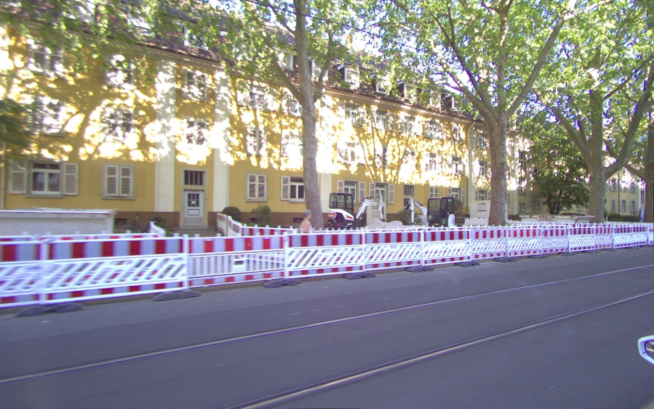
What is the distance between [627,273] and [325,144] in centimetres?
1917

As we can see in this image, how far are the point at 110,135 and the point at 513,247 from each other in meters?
20.0

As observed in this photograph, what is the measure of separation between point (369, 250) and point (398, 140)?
65.4 ft

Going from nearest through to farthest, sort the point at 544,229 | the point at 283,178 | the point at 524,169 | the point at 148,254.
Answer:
the point at 148,254, the point at 544,229, the point at 283,178, the point at 524,169

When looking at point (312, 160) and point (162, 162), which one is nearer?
point (312, 160)

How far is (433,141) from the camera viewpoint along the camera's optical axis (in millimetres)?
30751

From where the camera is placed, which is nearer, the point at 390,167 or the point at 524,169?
the point at 390,167

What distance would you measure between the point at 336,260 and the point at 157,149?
14.6 metres

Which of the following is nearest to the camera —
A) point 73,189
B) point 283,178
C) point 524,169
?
point 73,189

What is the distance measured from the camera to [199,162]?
20331mm

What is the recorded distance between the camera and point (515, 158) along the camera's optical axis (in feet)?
125

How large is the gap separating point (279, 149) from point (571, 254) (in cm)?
1724

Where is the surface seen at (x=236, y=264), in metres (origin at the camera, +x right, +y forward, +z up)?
(-1.90, 6.87, -1.13)

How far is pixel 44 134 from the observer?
16727 mm

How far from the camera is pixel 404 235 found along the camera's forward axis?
9193 millimetres

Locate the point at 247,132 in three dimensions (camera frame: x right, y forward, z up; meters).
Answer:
(-5.36, 21.86, 4.64)

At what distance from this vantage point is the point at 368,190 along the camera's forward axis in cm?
2689

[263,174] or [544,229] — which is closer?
[544,229]

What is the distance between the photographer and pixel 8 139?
1330cm

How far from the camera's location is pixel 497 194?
55.5 ft

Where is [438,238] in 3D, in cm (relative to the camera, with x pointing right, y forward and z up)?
(320, 981, -89)

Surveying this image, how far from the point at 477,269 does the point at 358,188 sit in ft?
57.7

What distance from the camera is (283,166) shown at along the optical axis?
23.3 m
